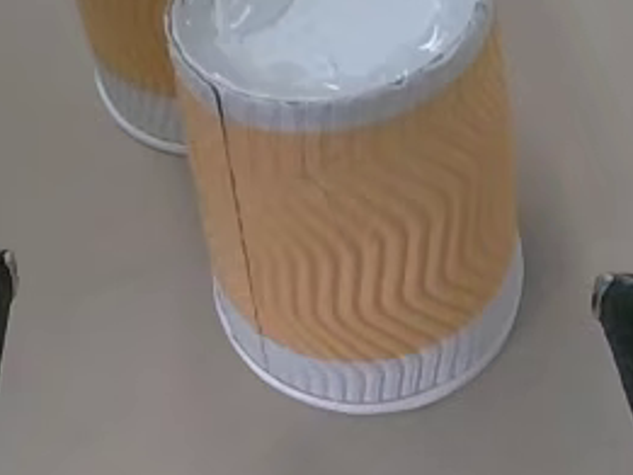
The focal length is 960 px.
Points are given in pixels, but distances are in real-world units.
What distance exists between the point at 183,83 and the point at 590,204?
11.2cm

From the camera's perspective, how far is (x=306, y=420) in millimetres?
204

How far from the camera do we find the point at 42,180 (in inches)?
9.66

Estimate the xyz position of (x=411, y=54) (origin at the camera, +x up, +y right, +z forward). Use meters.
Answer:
(0.027, 0.014, 0.142)

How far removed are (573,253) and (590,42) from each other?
2.54 inches

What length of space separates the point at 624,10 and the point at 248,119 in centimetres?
15.0

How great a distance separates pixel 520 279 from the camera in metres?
0.207

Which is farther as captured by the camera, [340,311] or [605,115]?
[605,115]

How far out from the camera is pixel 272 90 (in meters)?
0.141

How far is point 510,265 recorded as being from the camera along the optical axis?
19.5 cm

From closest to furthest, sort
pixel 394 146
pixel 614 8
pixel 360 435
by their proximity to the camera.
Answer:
pixel 394 146 → pixel 360 435 → pixel 614 8

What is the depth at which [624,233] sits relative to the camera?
22.1 centimetres

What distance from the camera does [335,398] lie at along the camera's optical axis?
199mm

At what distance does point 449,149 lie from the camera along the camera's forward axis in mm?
154

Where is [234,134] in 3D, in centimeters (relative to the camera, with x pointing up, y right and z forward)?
(1.6, -1.3, 15.0)

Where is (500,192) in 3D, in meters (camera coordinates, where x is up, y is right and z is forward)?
(0.008, 0.032, 0.173)

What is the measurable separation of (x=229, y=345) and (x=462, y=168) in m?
0.079

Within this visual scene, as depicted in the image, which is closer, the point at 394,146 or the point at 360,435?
the point at 394,146

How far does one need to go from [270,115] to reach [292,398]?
0.083 m

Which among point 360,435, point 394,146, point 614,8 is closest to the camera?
point 394,146

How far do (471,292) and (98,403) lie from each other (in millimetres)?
87

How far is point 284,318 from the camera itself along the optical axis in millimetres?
180
